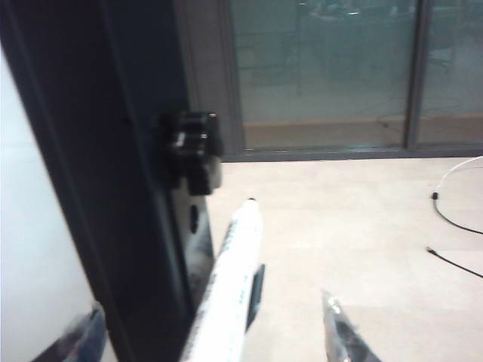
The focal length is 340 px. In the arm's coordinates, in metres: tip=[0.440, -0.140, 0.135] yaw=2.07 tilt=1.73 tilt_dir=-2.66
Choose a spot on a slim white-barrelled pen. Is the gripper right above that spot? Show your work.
Slim white-barrelled pen: at (231, 287)
Where the gripper would land: (214, 317)
Offset right in the image ~ 0.004 m
Offset up in the image ~ 0.013 m
Image right, in the arm's axes = (cos(yaw), sin(yaw)) = (cos(2.07), sin(2.07)) = (-0.479, 0.878)
Image up, in the arm's axes = (-sin(yaw), cos(yaw)) = (-0.878, -0.479)
Move = offset right * image right + offset up * image up = 0.004 * (-0.479, 0.878) + 0.013 * (-0.878, -0.479) = (-0.013, -0.003) m
Target = tip + move = (0.440, -0.140) + (-0.013, -0.003) = (0.427, -0.143) m
Distance to move = sqrt((-0.013)**2 + (-0.003)**2) = 0.013 m
Lined up (within 0.02 m)? 0.013 < 0.02, so yes
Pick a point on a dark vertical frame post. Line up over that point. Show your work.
Dark vertical frame post: at (112, 188)
Where the gripper would land: (214, 317)
Offset right in the image ~ -0.020 m
Offset up in the image ~ -0.002 m
Image right, in the arm's axes = (cos(yaw), sin(yaw)) = (cos(2.07), sin(2.07)) = (-0.479, 0.878)
Image up, in the arm's axes = (-sin(yaw), cos(yaw)) = (-0.878, -0.479)
Move = offset right * image right + offset up * image up = -0.020 * (-0.479, 0.878) + (-0.002) * (-0.878, -0.479) = (0.011, -0.017) m
Target = tip + move = (0.440, -0.140) + (0.011, -0.017) = (0.451, -0.157) m
Distance to move = sqrt(0.011**2 + (-0.017)**2) = 0.02025 m
Lined up already (within 0.02 m)? 0.02025 >= 0.02, so no
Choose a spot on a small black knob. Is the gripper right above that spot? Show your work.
Small black knob: at (191, 146)
Where the gripper would land: (214, 317)
Offset right in the image ~ -0.002 m
Offset up in the image ~ 0.007 m
Image right, in the arm's axes = (cos(yaw), sin(yaw)) = (cos(2.07), sin(2.07)) = (-0.479, 0.878)
Image up, in the arm's axes = (-sin(yaw), cos(yaw)) = (-0.878, -0.479)
Move = offset right * image right + offset up * image up = -0.002 * (-0.479, 0.878) + 0.007 * (-0.878, -0.479) = (-0.005, -0.005) m
Target = tip + move = (0.440, -0.140) + (-0.005, -0.005) = (0.435, -0.145) m
Distance to move = sqrt((-0.005)**2 + (-0.005)**2) = 0.007 m
Lined up (within 0.02 m)? 0.007 < 0.02, so yes
